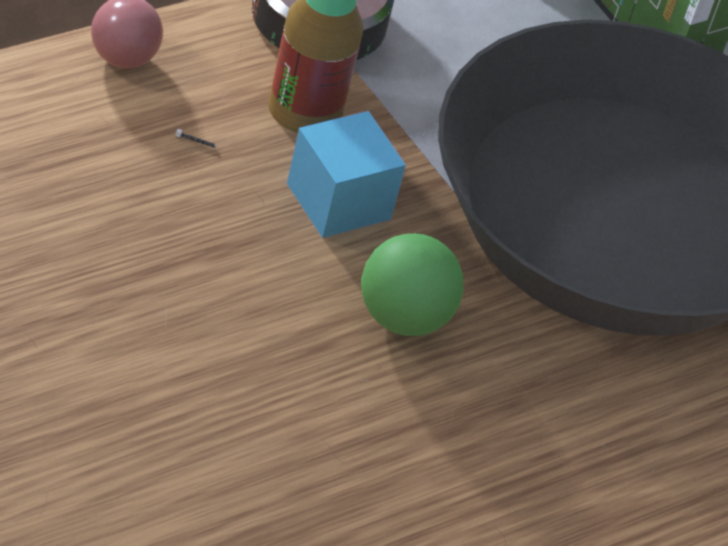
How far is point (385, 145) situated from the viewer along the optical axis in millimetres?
1512

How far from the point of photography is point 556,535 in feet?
4.600

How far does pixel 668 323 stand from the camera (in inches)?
58.39

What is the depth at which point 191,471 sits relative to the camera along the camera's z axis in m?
1.387

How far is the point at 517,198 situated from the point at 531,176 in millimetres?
22

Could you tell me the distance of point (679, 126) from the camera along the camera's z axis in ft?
5.346

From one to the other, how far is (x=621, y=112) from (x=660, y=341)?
182 millimetres

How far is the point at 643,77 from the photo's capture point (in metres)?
1.631

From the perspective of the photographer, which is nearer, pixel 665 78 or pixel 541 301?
pixel 541 301

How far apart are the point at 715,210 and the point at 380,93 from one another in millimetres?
214

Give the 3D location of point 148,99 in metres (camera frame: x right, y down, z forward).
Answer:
(-0.127, -0.103, 1.568)

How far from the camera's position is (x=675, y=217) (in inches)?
62.00

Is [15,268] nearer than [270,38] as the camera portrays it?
Yes

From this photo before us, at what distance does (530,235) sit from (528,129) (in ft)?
0.290

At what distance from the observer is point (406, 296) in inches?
56.64

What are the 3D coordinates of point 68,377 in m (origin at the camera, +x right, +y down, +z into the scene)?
(-0.158, 0.056, 1.415)
